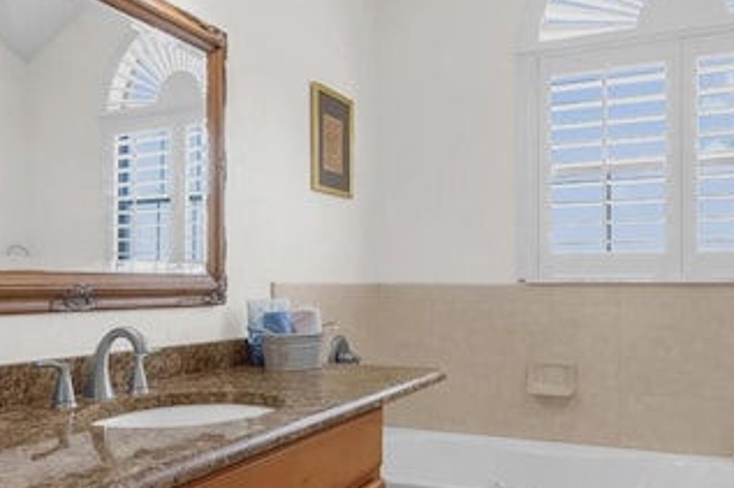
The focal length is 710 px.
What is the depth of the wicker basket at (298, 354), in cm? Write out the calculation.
Endpoints: (262, 352), (324, 350)
Physical size ≈ 17.6 cm
Apparent size = √((324 − 262)² + (352 − 350)²) = 62 px
Distance from the camera = focal length × physical size ÷ apparent size = 710 × 17.6 ÷ 62 = 201.5 cm
